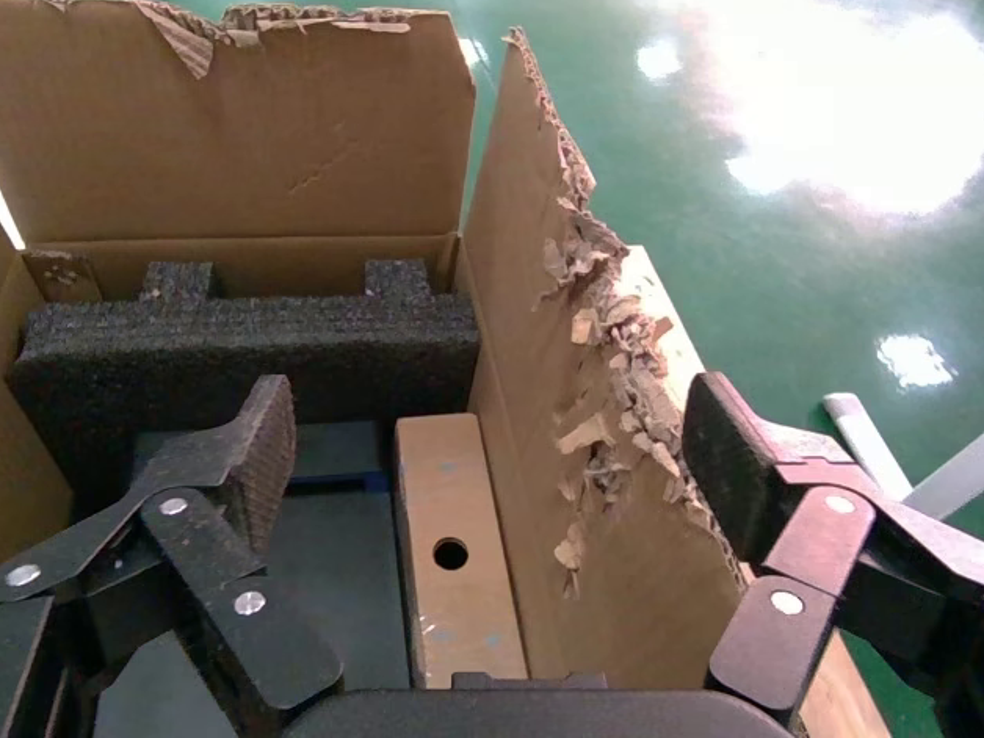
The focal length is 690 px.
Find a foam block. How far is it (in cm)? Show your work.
Position in the image: (148, 365)
Edge pixels: (26, 413), (461, 296)
Apparent size = √((461 - 26)² + (413 - 296)²) = 450 px
Real size ≈ 27.7 cm
Distance = focal length × real size / apparent size = 690 × 27.7 / 450 = 42.5 cm
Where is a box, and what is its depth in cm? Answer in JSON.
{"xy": [243, 141], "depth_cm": 39.8}
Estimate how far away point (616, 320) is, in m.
0.249
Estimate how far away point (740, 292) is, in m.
1.626
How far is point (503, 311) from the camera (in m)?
0.379
